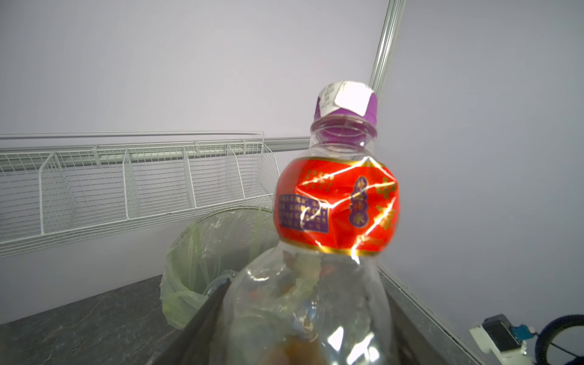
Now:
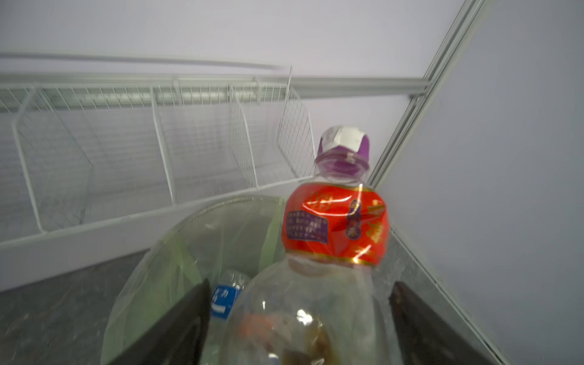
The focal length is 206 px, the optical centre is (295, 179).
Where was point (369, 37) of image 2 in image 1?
[311, 113]
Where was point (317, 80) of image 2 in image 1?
[282, 139]
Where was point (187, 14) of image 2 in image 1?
[205, 110]
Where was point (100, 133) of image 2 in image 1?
[146, 176]
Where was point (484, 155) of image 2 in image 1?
[404, 178]
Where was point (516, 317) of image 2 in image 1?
[459, 300]
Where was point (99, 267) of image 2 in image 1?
[119, 290]
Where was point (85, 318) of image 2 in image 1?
[108, 326]
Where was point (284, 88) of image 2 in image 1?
[260, 145]
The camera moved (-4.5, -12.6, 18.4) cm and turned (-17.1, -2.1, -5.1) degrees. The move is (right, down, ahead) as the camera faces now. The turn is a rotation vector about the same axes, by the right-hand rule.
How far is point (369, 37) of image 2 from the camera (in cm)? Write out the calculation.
Match in image 1: (311, 113)
Lens distortion: small, but non-square pixels can throw off triangulation
Estimated depth: about 42.8 cm
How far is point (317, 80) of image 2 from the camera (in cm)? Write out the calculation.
Match in image 1: (282, 139)
Lens distortion: small, but non-square pixels can throw off triangulation
Estimated depth: about 41.9 cm
